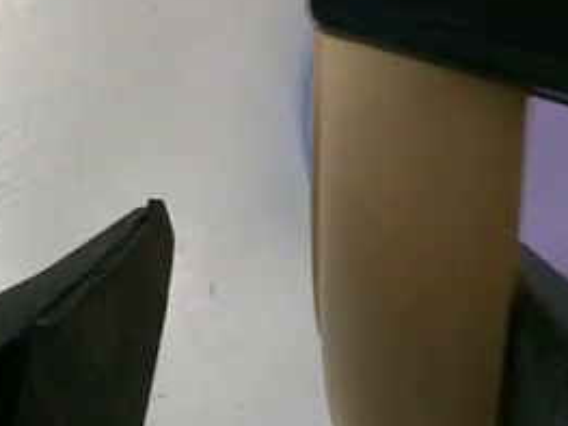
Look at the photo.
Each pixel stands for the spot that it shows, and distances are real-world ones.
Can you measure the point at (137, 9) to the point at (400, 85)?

Just about 30.0 centimetres.

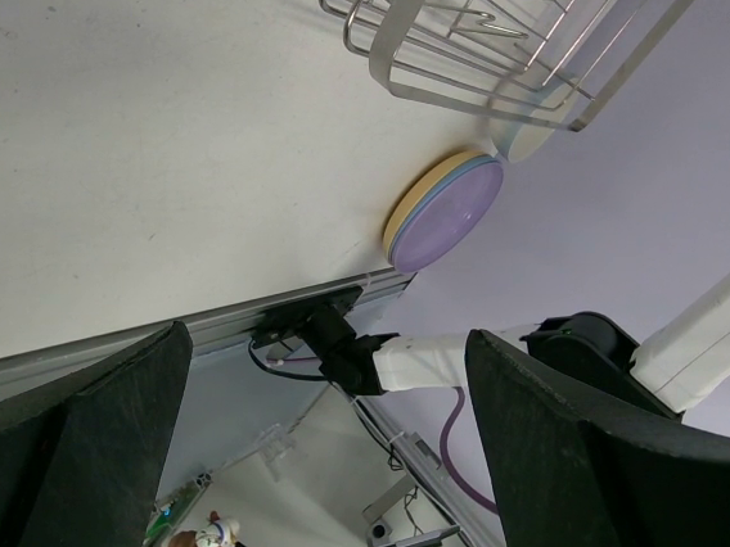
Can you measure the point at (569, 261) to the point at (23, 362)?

Just about 70.9 centimetres.

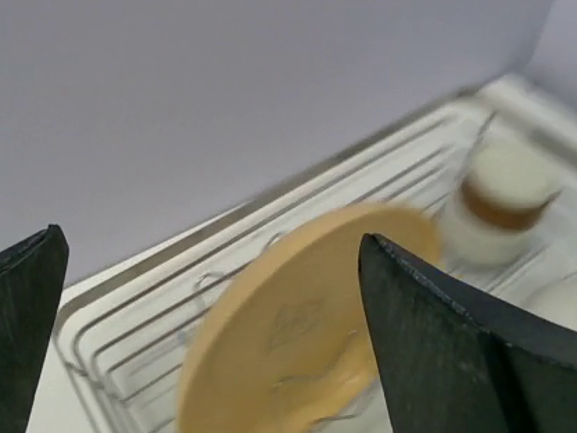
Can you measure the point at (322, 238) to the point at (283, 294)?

Just about 3.9 centimetres.

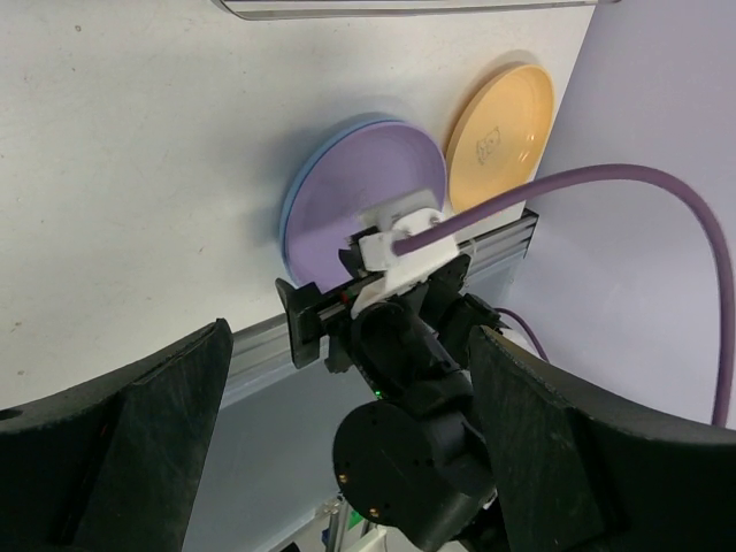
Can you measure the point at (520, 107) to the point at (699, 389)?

Just about 51.3 centimetres.

